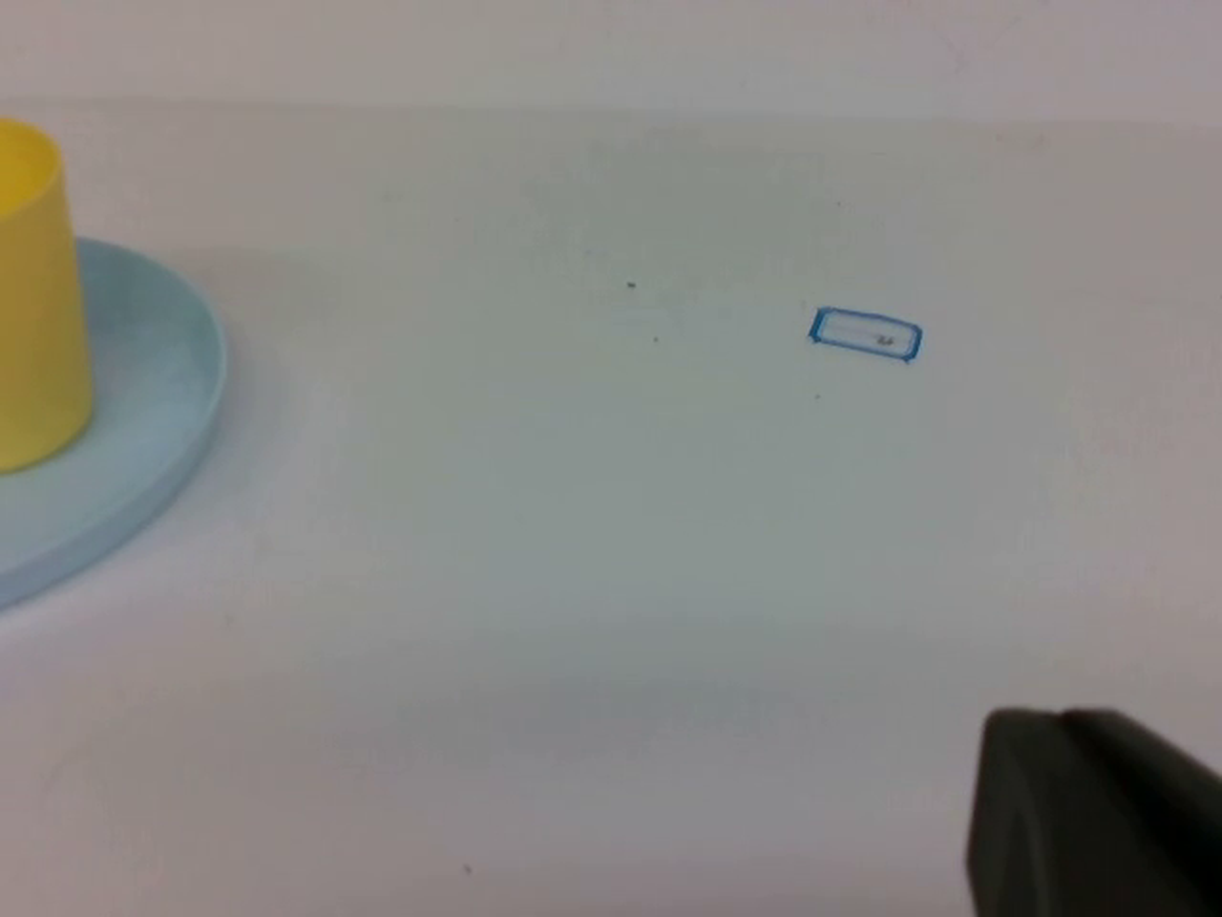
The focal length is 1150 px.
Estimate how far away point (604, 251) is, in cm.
42.0
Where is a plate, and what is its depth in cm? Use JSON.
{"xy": [144, 409], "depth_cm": 33.9}
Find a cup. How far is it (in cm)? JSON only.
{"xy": [35, 308], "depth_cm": 28.7}
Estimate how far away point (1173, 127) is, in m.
0.512
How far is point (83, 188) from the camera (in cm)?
43.9
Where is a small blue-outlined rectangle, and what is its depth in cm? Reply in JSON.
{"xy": [863, 335], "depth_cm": 39.1}
